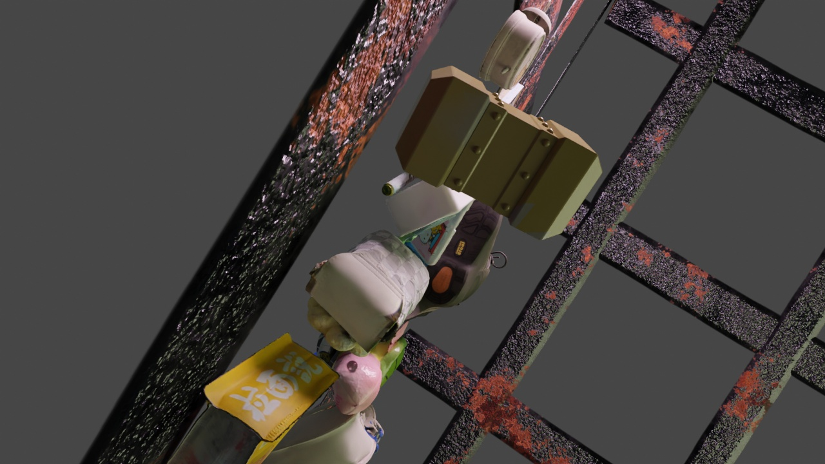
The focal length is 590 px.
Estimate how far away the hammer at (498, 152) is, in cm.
71.3
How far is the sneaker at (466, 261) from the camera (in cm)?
98.7
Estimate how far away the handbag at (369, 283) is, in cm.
70.7
